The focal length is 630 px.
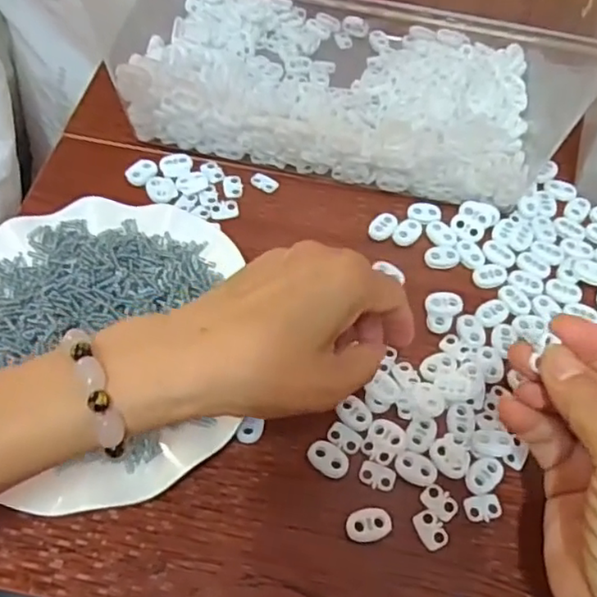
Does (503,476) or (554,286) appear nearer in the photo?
(503,476)

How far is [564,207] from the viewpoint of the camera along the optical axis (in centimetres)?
43.3

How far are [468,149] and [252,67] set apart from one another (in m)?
0.18

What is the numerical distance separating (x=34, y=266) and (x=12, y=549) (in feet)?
0.51

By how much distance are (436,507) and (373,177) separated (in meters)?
0.22

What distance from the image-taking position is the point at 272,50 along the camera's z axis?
0.50 m

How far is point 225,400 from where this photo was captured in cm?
24.8

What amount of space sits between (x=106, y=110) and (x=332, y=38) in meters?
0.19

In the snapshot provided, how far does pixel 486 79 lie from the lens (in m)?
0.47

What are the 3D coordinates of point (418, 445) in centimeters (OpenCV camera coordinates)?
(6.5, 8.0, 33.9)

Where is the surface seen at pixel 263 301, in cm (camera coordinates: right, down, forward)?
(-1.5, 0.1, 26.3)

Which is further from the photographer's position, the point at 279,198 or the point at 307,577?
the point at 279,198

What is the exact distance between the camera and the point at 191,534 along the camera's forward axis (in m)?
0.32

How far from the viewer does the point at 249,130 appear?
421 millimetres

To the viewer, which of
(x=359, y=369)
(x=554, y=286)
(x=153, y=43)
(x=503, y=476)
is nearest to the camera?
(x=359, y=369)

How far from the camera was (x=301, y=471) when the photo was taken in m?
0.33

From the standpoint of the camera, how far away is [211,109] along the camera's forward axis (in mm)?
411

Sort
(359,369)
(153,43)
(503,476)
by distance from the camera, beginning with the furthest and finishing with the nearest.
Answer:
1. (153,43)
2. (503,476)
3. (359,369)

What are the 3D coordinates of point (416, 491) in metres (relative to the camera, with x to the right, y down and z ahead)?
(0.062, 0.101, 0.329)

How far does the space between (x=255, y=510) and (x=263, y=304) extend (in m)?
0.12

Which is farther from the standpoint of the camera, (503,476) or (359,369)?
(503,476)

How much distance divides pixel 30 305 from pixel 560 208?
348 mm

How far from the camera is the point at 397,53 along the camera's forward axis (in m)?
0.50
